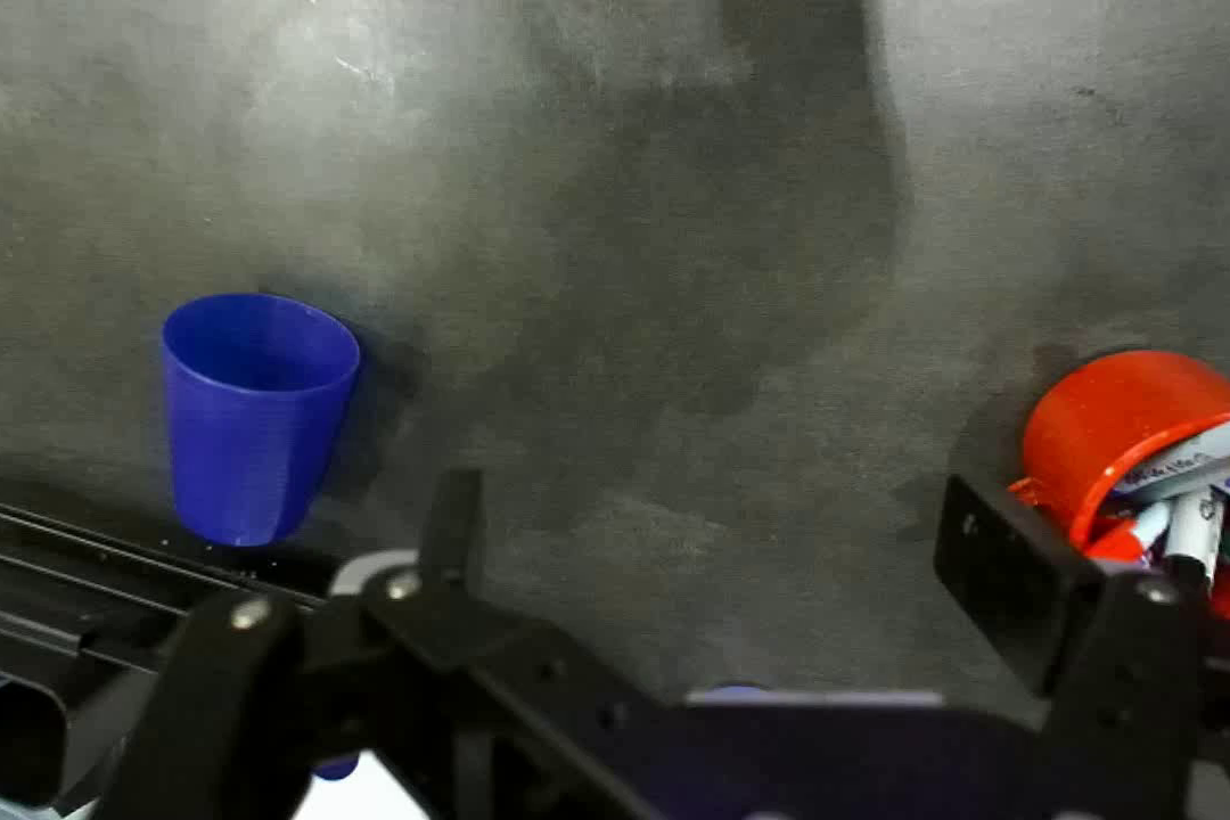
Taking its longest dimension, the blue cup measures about 0.122 meters.
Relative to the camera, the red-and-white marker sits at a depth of 0.287 meters.
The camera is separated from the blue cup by 0.365 meters.
